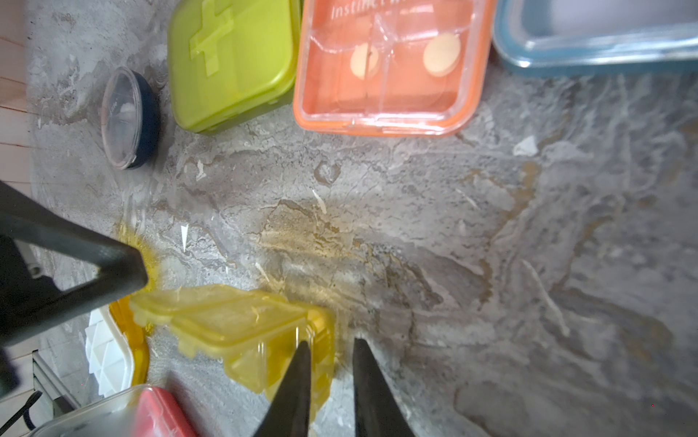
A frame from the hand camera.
In a depth map from this camera where larger values mean farther, would the round dark pillbox @ (128, 117) have a smaller value than the small olive pillbox @ (240, 69)? Answer: no
Suppose the small olive pillbox @ (240, 69) is slid to the left in the camera's view while the gripper stays still. Relative to the gripper, is the small olive pillbox @ (240, 69) moving toward it or away from it? Answer: away from it
Does the round dark pillbox @ (128, 117) fail to be nearer the camera than the small olive pillbox @ (240, 69)? Answer: yes
A speaker who always confuses left and right asks for 'the right one' of the small olive pillbox @ (240, 69) and the round dark pillbox @ (128, 117) in this picture. Which do they actually want, the round dark pillbox @ (128, 117) or the small olive pillbox @ (240, 69)? Answer: the round dark pillbox
Reading the camera's view from left to right, is the gripper reached before the round dark pillbox @ (128, 117)? Answer: no
